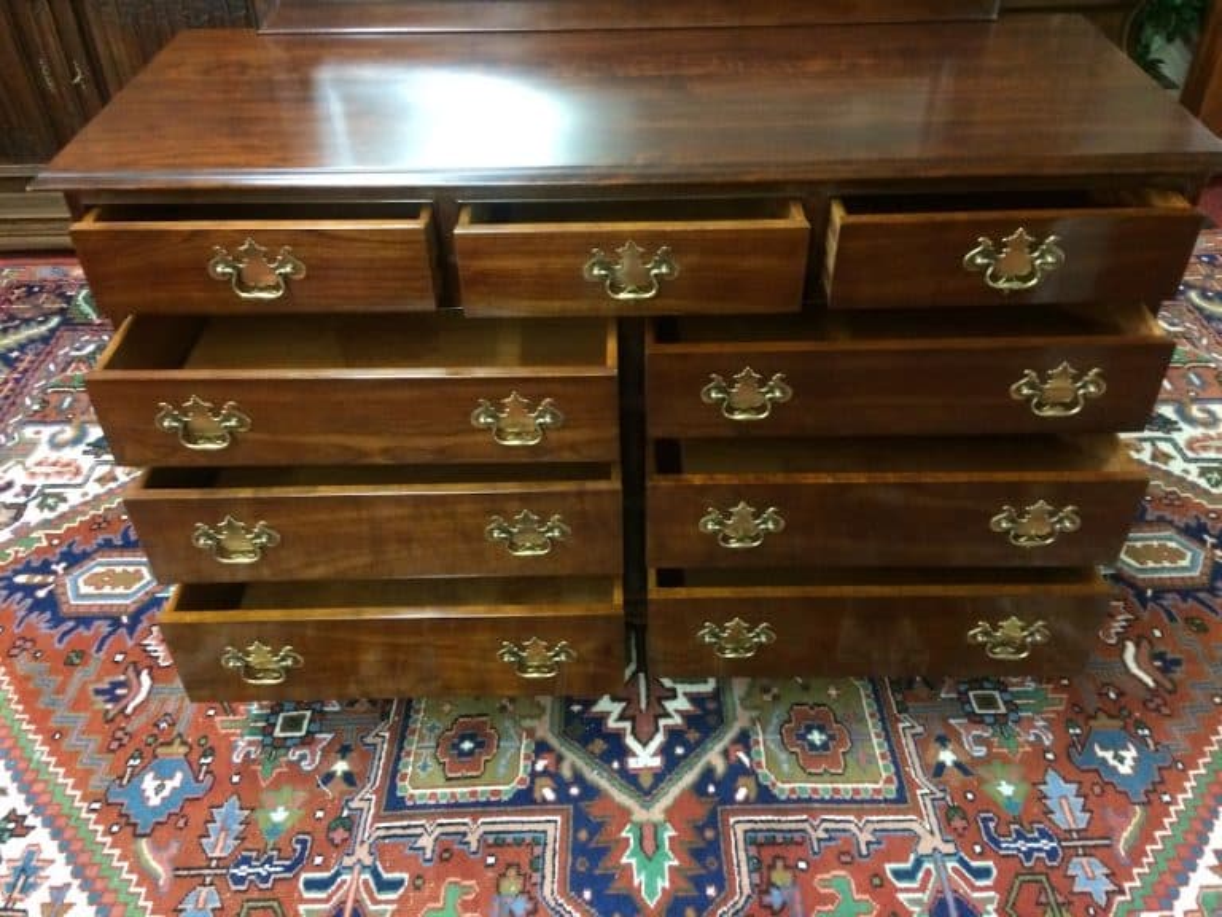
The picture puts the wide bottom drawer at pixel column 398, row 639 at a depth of 7.2 feet.
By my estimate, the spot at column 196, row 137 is 6.4 feet from the camera.
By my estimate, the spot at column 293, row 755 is 7.6 feet from the camera.
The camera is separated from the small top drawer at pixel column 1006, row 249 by 6.2 feet.
